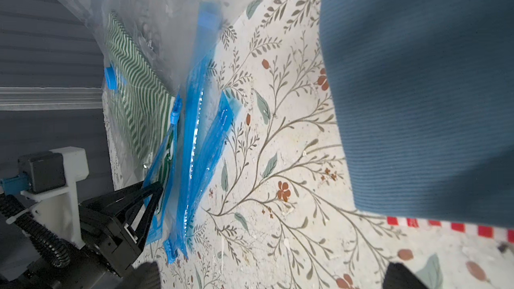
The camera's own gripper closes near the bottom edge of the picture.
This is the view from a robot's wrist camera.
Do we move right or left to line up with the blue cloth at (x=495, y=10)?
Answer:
right
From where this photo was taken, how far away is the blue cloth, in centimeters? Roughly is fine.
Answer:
approximately 9 centimetres
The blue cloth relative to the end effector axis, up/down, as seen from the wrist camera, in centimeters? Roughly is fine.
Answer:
8 centimetres up
